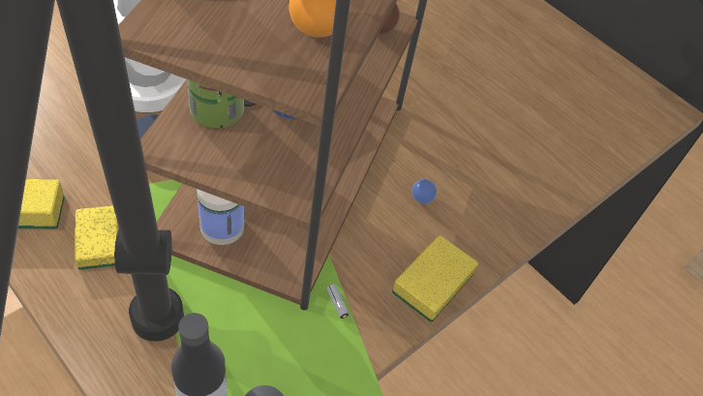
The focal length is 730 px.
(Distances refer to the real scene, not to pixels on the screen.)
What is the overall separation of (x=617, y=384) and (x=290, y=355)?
114.7 centimetres

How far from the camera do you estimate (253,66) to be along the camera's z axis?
0.768m

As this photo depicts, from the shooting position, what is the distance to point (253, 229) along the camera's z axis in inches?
42.99

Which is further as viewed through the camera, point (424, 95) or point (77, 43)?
point (424, 95)

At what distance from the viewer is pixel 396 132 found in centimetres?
126.8

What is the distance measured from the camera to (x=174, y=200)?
3.634 ft

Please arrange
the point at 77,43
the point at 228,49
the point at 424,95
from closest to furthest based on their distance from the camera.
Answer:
the point at 77,43
the point at 228,49
the point at 424,95

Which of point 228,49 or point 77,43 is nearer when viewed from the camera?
point 77,43

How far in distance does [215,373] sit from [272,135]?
0.321 meters

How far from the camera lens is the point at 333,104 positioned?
27.94 inches

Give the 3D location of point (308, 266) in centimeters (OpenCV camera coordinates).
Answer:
(-5.6, 8.9, 94.4)

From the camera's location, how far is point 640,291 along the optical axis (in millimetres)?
2002

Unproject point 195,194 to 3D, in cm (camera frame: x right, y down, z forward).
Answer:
(-24.0, -0.6, 112.0)

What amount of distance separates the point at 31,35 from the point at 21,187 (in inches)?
3.34

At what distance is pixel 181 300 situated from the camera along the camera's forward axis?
3.243 feet

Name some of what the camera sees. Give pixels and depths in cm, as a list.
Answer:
- bottle [199, 376]: 79.6 cm
- ball [424, 191]: 114.8 cm

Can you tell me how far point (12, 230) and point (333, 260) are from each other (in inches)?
28.61

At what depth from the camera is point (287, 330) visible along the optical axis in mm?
1013
